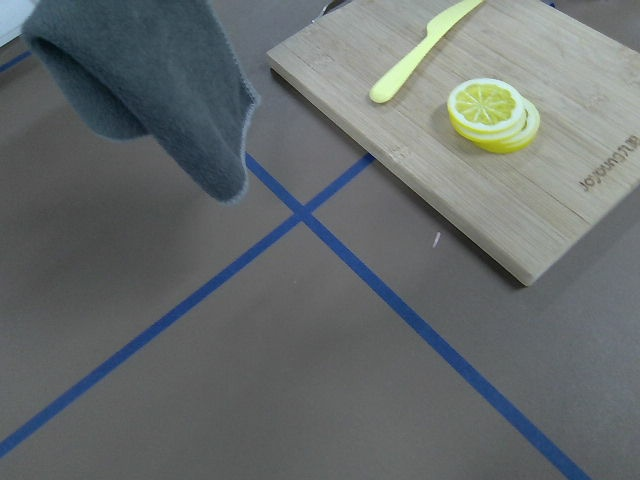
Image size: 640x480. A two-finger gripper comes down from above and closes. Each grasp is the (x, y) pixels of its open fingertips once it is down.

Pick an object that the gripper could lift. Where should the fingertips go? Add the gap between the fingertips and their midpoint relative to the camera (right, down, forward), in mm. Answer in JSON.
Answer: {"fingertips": [[437, 109], [546, 131]], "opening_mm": 90, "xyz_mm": [142, -99, 387]}

